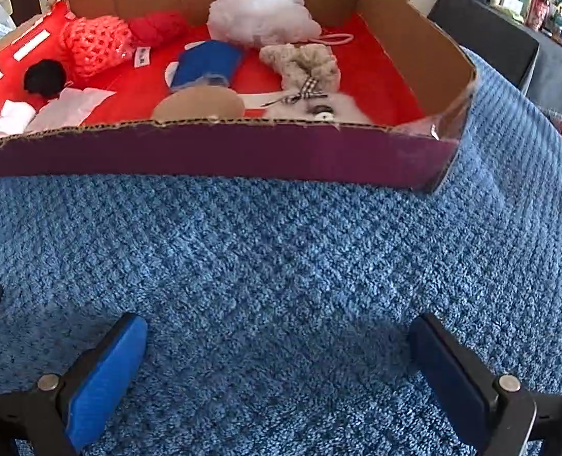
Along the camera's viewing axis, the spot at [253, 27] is 21 centimetres out.
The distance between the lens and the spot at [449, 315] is 11 centimetres.
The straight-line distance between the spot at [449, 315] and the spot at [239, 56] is 22 centimetres.
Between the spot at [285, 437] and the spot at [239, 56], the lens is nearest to the spot at [285, 437].
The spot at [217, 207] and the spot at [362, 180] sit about 7 centimetres from each other.
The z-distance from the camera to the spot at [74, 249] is 12 centimetres.
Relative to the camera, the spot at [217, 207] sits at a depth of 14 centimetres.
